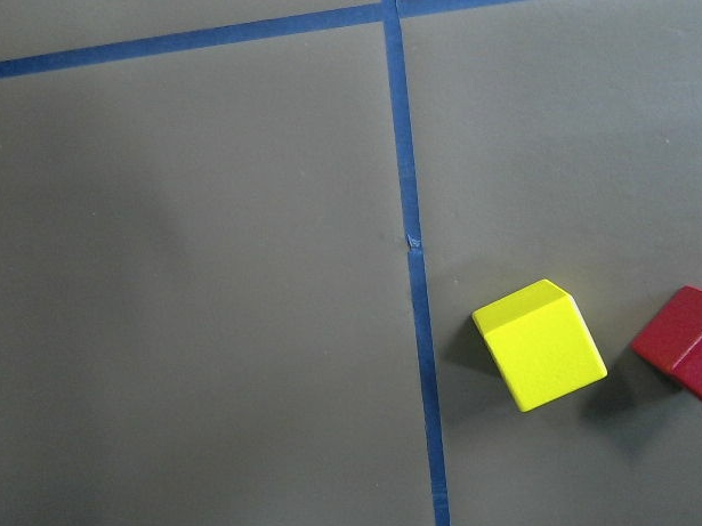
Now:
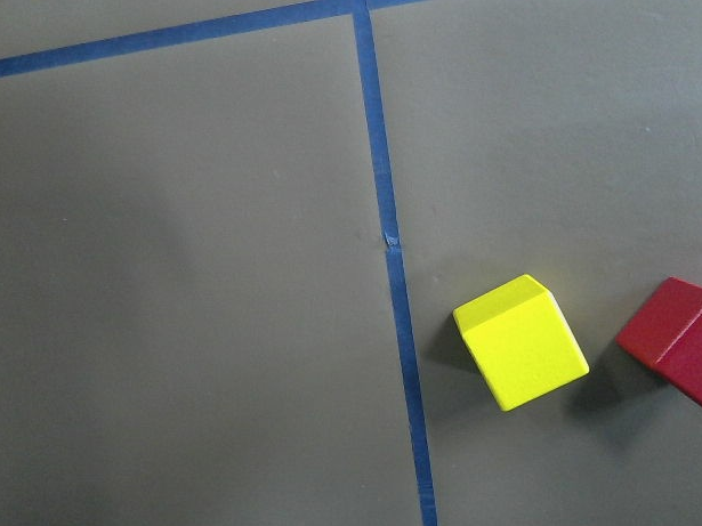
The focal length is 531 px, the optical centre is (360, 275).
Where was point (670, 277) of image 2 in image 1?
[686, 286]
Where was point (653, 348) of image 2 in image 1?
[669, 354]
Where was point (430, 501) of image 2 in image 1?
[444, 500]
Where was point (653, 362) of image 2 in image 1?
[669, 367]
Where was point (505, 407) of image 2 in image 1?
[523, 408]
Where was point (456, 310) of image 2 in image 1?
[475, 313]
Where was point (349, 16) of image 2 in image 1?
[380, 23]
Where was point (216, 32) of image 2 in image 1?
[249, 35]
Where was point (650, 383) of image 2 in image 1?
[663, 389]
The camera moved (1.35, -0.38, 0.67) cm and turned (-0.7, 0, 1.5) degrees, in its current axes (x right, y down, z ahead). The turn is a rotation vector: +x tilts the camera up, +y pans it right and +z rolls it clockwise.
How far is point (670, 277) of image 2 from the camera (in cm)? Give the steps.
In image 1: (686, 286)
Lens distortion: small
Corrected for the turn = (686, 286) rotated by (0.7, 0, -1.5) degrees = (686, 271)
Parallax in x = 686 - 670 = 16 px
Pixels from centre = 686 - 360 = 326 px
Depth = (focal length * move right - pixels from centre * move ahead) / parallax = (531 * 1.35 - 326 * 0.67) / 16 = (716.85 - 218.42) / 16 = 498.43 / 16 = 31.2 cm
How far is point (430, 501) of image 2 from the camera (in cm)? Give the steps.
In image 1: (444, 500)
Lens distortion: small
Corrected for the turn = (444, 500) rotated by (0.7, 0, -1.5) degrees = (449, 490)
Parallax in x = 449 - 430 = 19 px
Pixels from centre = 449 - 360 = 89 px
Depth = (focal length * move right - pixels from centre * move ahead) / parallax = (531 * 1.35 - 89 * 0.67) / 19 = (716.85 - 59.63) / 19 = 657.22 / 19 = 34.6 cm
